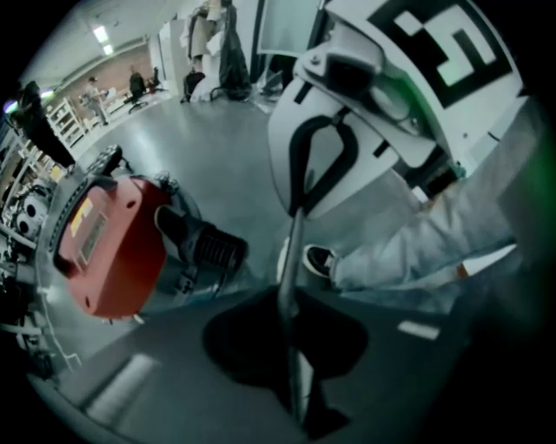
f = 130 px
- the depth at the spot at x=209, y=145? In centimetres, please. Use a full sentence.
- The camera is separated from the spot at x=209, y=145 by 78.2 cm.
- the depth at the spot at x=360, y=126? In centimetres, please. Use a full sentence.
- The camera is separated from the spot at x=360, y=126 by 6.5 cm.
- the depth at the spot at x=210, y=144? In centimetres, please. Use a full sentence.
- The camera is separated from the spot at x=210, y=144 by 78.5 cm.
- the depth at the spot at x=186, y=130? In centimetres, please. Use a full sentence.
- The camera is separated from the spot at x=186, y=130 by 84.9 cm.
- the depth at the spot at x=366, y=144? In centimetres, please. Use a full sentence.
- The camera is separated from the spot at x=366, y=144 by 7.1 cm.
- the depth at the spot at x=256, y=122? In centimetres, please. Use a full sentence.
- The camera is separated from the spot at x=256, y=122 by 98.0 cm.
